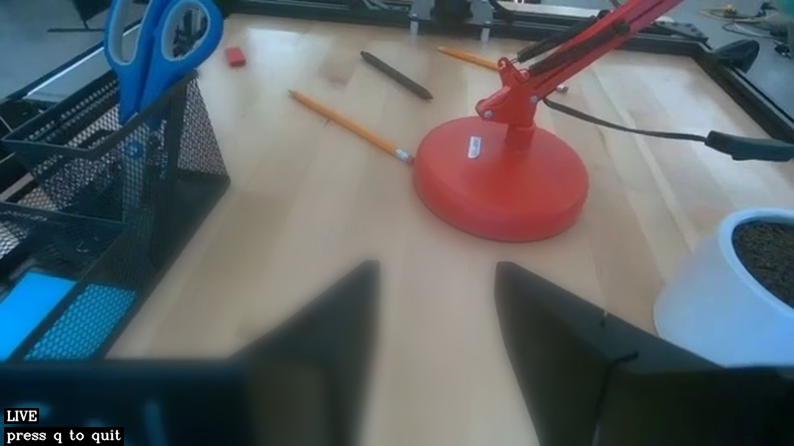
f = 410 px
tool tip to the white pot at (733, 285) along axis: 0.085m
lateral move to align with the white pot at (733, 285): 0.160m right
